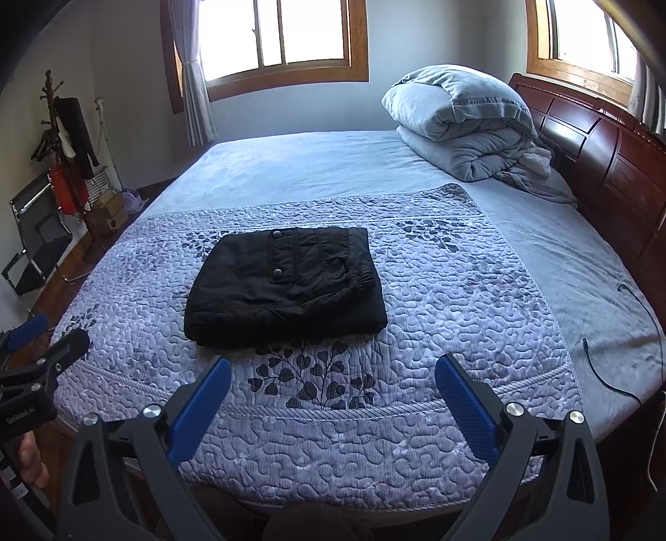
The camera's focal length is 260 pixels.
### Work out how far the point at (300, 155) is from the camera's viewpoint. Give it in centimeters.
Looks like 109.8 centimeters.

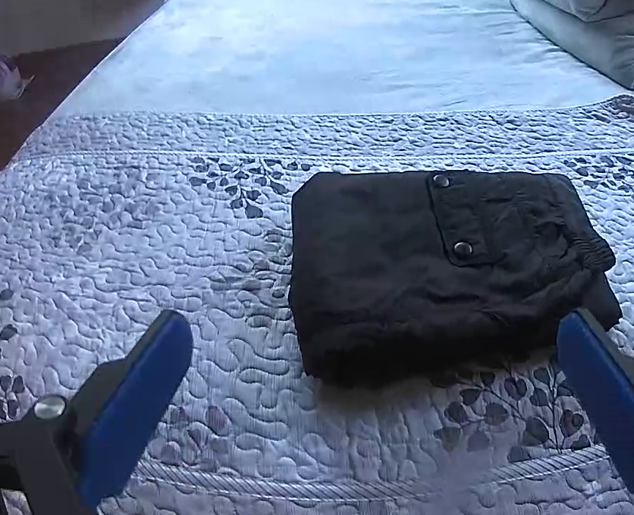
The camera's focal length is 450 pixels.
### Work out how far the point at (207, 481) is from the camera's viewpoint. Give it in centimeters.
Looks like 34.3 centimeters.

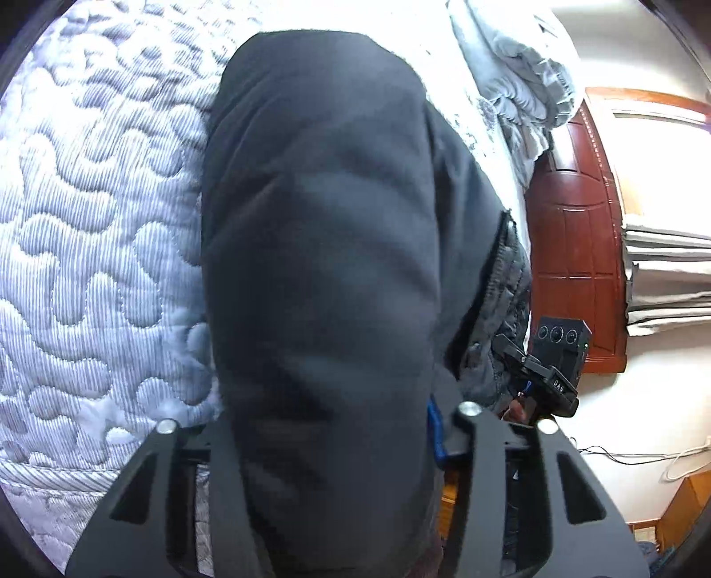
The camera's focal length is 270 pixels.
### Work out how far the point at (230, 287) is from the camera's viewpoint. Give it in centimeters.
Looks like 7.0 centimeters.

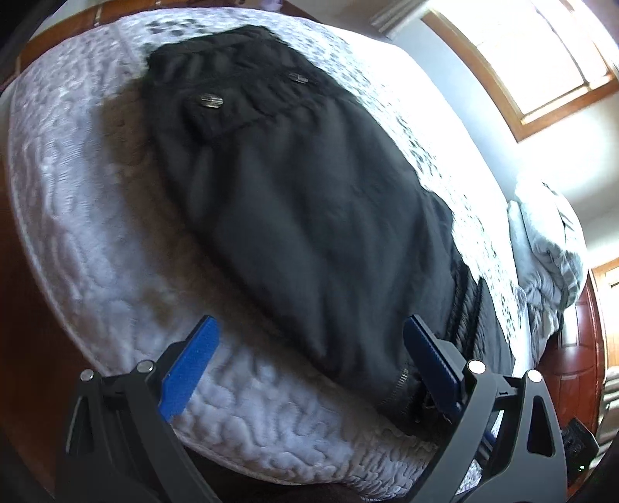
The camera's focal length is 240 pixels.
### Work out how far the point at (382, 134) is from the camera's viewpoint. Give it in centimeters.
Looks like 19.8 centimeters.

